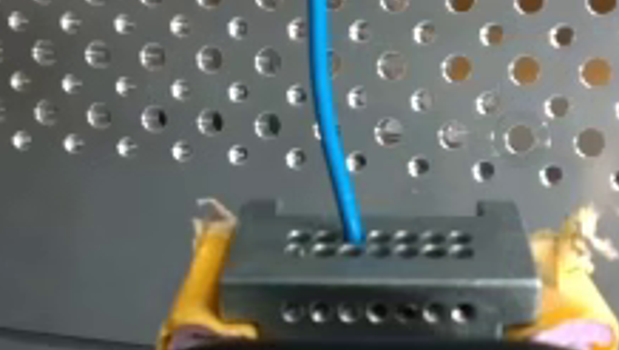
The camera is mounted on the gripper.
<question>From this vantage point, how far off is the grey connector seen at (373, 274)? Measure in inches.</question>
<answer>4.4</answer>
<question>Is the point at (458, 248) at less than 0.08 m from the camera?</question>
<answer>nope</answer>
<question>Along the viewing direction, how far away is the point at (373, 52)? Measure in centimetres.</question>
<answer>26.0</answer>
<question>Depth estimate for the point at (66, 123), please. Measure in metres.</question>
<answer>0.297</answer>
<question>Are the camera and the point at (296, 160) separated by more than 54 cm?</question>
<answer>nope</answer>
